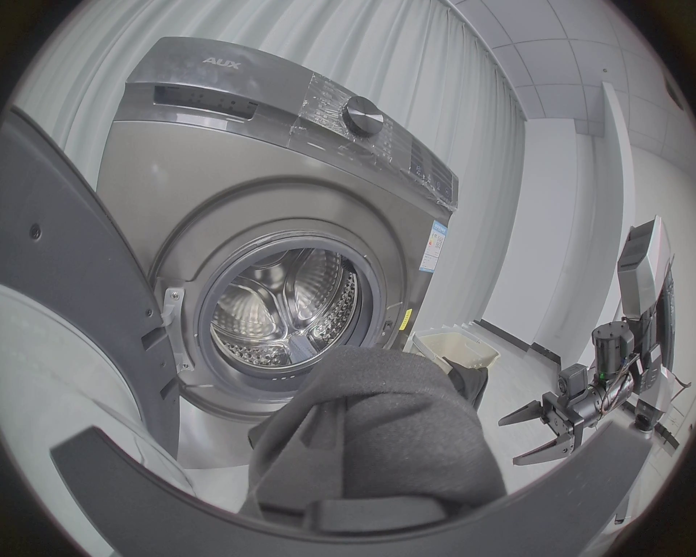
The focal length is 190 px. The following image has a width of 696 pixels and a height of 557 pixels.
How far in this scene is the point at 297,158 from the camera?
0.638 feet

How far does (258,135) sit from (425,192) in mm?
284

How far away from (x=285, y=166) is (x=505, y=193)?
2.20m

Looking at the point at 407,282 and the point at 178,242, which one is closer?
the point at 178,242

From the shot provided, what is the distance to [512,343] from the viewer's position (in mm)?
1671

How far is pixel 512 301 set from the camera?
1729 millimetres

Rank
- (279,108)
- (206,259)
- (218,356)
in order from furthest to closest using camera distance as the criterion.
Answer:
(218,356)
(206,259)
(279,108)

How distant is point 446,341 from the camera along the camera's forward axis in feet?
2.64

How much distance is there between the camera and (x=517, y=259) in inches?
67.24

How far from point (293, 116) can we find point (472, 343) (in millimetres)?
1001

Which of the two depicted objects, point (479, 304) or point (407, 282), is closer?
point (407, 282)

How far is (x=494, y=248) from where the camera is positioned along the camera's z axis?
162.9cm

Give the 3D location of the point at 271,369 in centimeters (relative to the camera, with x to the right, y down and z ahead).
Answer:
(-16.5, 20.0, 36.5)

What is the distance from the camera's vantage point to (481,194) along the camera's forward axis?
1.24 metres

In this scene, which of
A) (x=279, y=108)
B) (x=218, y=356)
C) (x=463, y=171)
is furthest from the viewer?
(x=463, y=171)

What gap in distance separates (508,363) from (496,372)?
13.80 inches

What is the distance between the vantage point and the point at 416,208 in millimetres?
322

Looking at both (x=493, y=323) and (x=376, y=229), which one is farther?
(x=493, y=323)

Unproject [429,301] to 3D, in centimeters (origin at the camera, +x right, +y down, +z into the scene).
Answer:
(61.8, 18.3, 135.9)

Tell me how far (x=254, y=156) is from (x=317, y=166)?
0.247ft

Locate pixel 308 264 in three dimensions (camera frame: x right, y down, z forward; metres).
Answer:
(-0.124, -0.042, 0.585)

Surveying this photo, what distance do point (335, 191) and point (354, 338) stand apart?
30.4cm

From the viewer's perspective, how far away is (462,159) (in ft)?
3.36
